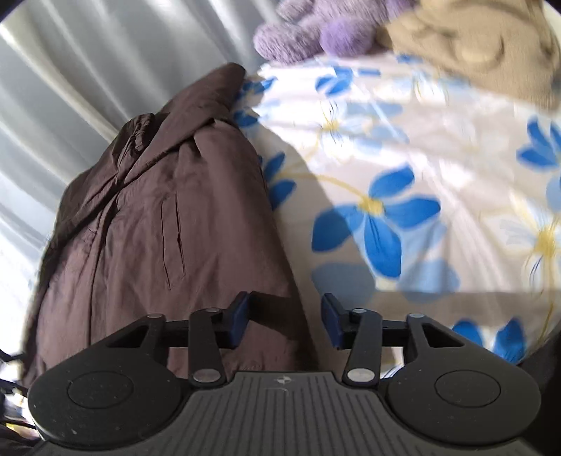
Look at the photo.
[request] What depth does the camera see the slit pocket at in metres?
[reply] 0.227
[request] How far back from the lens is point (393, 179) in metres?
[reply] 0.205
[request] I want to know how far point (470, 55) is from point (92, 291). (Unit: metres)
[reply] 0.583
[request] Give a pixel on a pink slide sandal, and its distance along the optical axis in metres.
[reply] Pink slide sandal not found.
